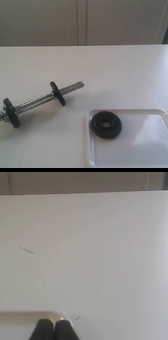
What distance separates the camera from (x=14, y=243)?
538 millimetres

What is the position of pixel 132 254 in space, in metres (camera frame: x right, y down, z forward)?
(0.083, -0.002, 0.507)

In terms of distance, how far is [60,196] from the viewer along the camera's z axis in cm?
75.5

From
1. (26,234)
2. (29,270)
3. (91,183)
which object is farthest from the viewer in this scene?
(91,183)

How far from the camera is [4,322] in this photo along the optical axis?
0.36 meters

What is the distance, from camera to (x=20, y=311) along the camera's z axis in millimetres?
376

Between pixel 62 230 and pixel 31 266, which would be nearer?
pixel 31 266

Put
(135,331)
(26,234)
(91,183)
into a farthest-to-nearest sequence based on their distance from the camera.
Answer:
1. (91,183)
2. (26,234)
3. (135,331)

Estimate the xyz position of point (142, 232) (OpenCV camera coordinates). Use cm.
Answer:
(11.3, -4.6, 57.6)

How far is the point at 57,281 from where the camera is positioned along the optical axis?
43.6 cm

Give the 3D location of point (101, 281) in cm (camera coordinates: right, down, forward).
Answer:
(2.7, 3.9, 44.0)

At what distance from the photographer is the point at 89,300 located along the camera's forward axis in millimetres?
400

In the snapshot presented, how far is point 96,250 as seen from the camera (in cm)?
52.0

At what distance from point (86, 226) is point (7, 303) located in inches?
10.57

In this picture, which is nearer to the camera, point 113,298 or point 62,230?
point 113,298

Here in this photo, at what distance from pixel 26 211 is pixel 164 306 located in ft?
1.32

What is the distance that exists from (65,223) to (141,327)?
1.035 feet

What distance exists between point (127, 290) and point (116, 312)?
4.9 cm

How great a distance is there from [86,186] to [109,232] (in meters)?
0.28

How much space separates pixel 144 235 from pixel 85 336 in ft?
0.93

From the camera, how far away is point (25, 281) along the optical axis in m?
0.44

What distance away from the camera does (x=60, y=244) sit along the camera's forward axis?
537 mm

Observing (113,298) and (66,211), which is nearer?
(113,298)
